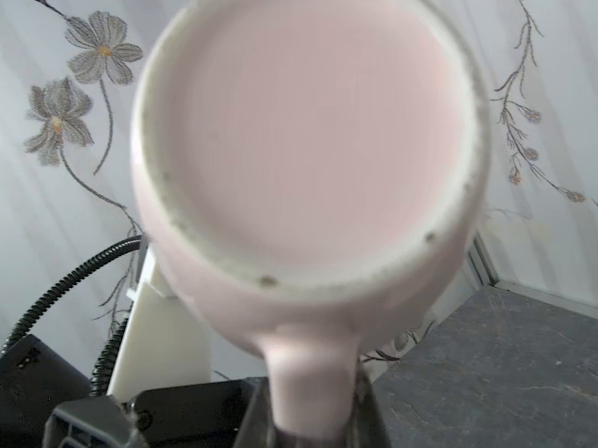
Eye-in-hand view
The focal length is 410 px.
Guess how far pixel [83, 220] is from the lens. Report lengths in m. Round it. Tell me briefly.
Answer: Pixel [83, 220] appears at a camera distance of 0.65 m.
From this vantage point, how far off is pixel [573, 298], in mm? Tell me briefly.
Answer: The distance from the camera to pixel [573, 298] is 712 mm.
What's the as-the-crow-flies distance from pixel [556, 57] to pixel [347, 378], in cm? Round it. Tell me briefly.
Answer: Pixel [556, 57] and pixel [347, 378] sit about 59 cm from each other.
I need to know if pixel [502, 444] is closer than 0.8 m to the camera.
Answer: Yep.
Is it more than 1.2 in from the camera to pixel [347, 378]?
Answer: Yep.
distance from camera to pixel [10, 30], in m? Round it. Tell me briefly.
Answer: From where the picture was taken, pixel [10, 30] is about 0.58 m away.
